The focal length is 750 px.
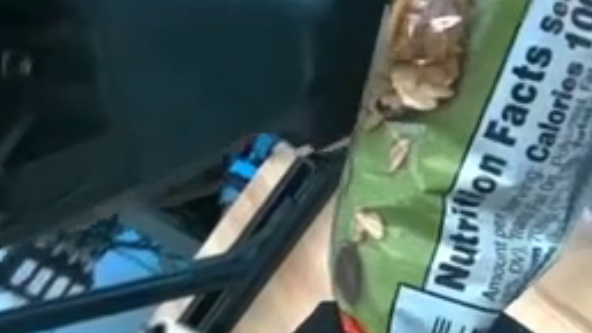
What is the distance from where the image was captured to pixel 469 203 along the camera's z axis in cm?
8.4

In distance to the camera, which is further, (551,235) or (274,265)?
(274,265)

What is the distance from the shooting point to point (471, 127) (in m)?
0.083

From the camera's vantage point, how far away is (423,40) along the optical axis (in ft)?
0.278

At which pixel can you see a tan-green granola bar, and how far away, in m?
(522, 102), 0.082 m

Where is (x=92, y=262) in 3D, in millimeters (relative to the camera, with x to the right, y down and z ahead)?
(-474, 229, 1790)

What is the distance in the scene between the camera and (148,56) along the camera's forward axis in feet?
0.319

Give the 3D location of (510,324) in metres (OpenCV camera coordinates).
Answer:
(0.027, 0.020, 0.093)

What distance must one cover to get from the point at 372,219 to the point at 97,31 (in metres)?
0.042

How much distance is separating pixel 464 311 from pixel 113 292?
1.948ft

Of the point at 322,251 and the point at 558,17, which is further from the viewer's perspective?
the point at 322,251

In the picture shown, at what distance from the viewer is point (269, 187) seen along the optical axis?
773 mm

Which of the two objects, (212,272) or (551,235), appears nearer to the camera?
(551,235)

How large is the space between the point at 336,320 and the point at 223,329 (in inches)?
23.63

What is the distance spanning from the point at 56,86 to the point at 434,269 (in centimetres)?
6.4

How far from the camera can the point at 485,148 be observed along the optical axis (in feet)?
0.272

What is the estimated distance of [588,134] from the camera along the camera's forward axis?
83 mm

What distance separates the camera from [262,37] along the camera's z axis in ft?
0.306
